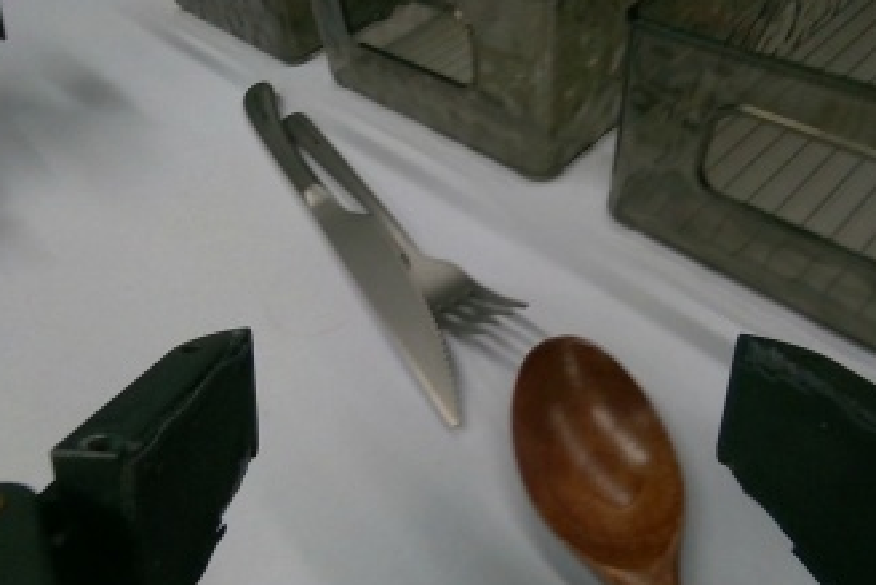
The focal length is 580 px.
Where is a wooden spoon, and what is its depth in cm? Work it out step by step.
Location: (602, 463)
Opposite edges: (542, 517), (677, 461)
Size in the image = sqrt((677 - 542)**2 + (517 - 461)**2) = 146 px
Real size ~ 3.8 cm
Distance = focal length * real size / size in the image = 580 * 3.8 / 146 = 15.1 cm
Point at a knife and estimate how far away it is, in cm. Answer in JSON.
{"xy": [380, 276], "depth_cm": 21.4}
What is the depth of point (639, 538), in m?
0.138
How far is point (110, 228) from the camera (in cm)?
26.4
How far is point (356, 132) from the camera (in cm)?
28.2
